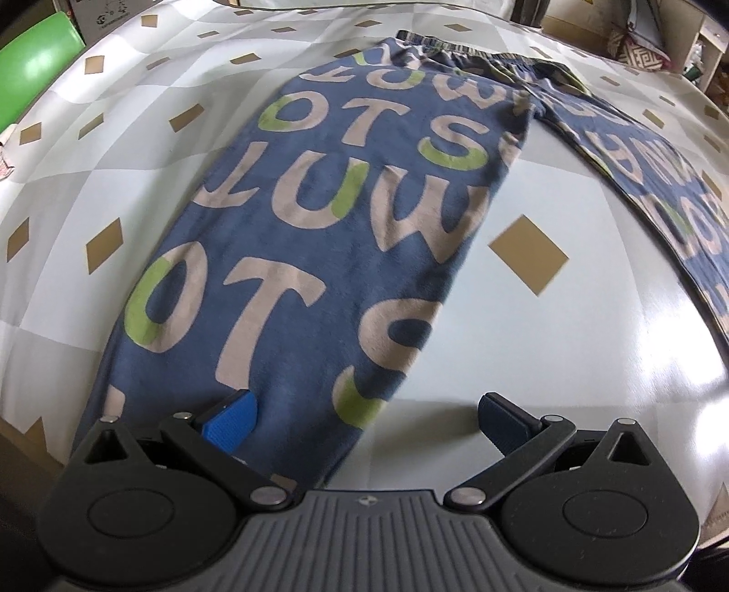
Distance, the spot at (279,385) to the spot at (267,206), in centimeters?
It comes to 11.7cm.
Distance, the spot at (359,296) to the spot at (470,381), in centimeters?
It comes to 7.1cm.
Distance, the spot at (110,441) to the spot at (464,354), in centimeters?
It comes to 15.5cm.
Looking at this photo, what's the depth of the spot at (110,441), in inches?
The camera is 2.9in from the spot at (110,441).
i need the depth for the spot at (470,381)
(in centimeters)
15.8cm or so.
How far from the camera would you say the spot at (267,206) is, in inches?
Roughly 8.0in.
